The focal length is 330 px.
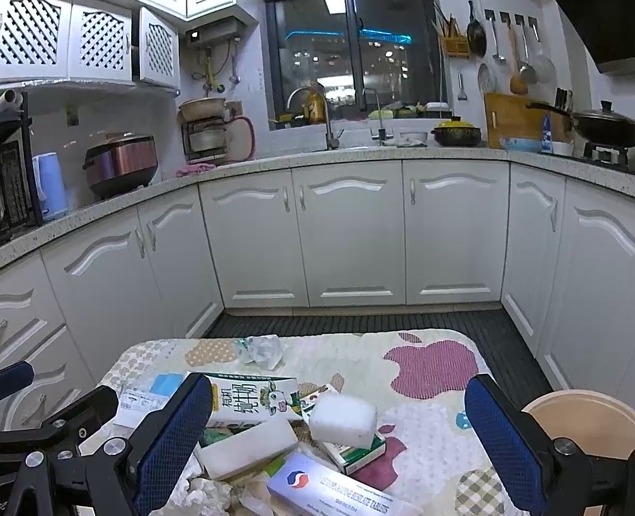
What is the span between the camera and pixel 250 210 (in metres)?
1.441

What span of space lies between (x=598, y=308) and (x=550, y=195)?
41.4 cm

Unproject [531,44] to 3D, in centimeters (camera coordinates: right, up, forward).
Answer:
(107.2, 114.9, 113.7)

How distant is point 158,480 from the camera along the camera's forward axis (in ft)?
0.211

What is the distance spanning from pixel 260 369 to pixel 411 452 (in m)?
0.242

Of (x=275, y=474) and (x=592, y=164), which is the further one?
(x=592, y=164)

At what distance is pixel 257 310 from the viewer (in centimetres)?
162.9

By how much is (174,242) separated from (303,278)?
61.6 centimetres

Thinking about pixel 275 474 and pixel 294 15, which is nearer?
pixel 275 474

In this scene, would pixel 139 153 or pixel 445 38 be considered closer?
pixel 139 153

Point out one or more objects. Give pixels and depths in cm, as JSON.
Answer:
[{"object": "white-and-purple box", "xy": [347, 499], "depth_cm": 20.5}, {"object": "beige bin", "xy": [589, 426], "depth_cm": 33.1}, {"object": "foam block", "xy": [344, 420], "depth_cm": 26.3}]

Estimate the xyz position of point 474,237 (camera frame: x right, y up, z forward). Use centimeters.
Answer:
(68.1, 10.1, 130.4)

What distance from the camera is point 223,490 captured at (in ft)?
0.785

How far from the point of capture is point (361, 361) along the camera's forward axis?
429 mm

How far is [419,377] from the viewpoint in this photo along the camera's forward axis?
381mm

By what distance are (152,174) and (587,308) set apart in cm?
159.9

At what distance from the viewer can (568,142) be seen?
1.105 metres

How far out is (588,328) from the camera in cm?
63.2
